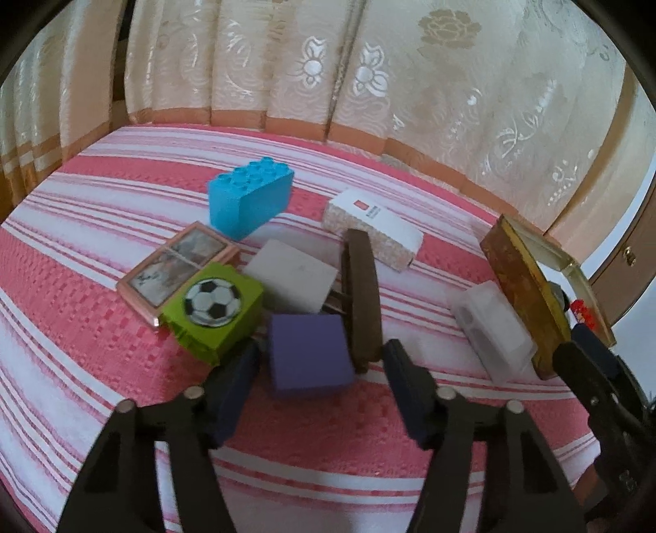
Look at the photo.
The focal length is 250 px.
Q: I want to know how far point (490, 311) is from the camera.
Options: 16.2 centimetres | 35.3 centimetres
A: 16.2 centimetres
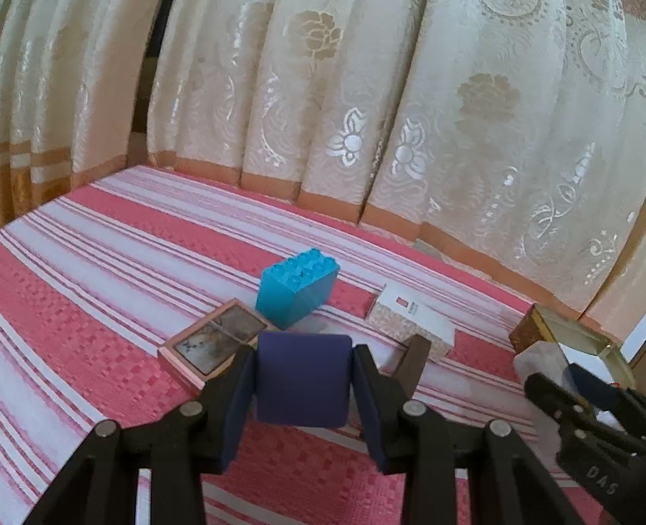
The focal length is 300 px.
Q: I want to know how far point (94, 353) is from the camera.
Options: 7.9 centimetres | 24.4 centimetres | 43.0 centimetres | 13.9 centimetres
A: 13.9 centimetres
